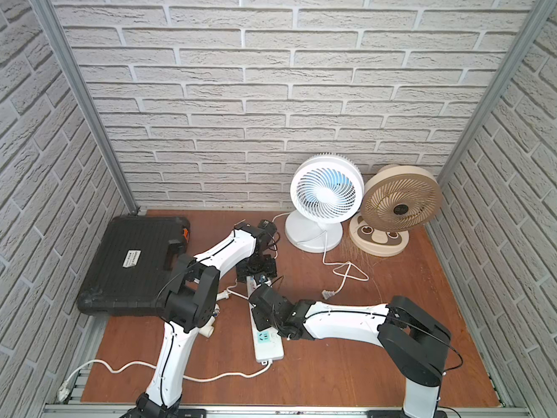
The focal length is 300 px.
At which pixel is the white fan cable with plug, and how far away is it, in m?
(346, 270), 0.928 m
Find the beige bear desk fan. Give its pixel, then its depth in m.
(397, 200), 0.919 m
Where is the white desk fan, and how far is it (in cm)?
(326, 190), 90.5 cm
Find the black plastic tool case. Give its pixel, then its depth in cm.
(136, 259), 98.1 cm
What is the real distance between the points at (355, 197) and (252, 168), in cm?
40.5
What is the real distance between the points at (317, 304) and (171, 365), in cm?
32.5
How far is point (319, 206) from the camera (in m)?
0.96
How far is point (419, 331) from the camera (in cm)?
52.2
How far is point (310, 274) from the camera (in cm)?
104.4
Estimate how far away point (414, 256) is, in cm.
109.1
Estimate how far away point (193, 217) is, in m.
1.22
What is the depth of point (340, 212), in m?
0.95
